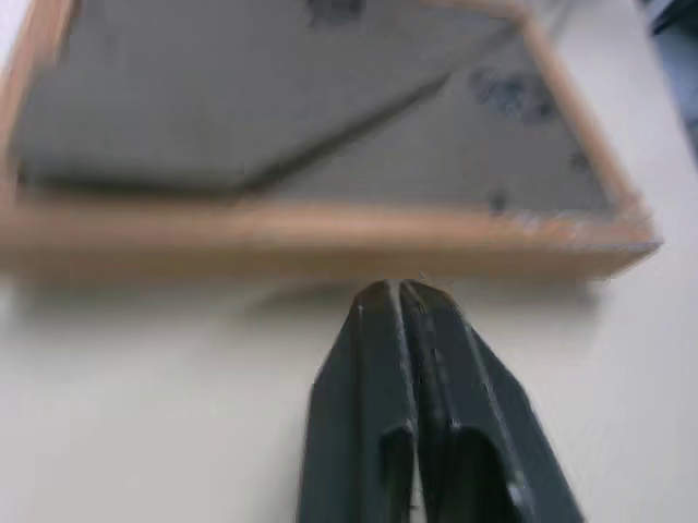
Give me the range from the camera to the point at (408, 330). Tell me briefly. The estimated depth of the point at (408, 330) from the camera is 7.2 cm.
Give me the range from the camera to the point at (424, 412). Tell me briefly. The estimated depth of the point at (424, 412) from the camera is 6.0 cm.
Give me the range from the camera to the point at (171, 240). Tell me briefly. The estimated depth of the point at (171, 240) from the camera is 8.8 cm.
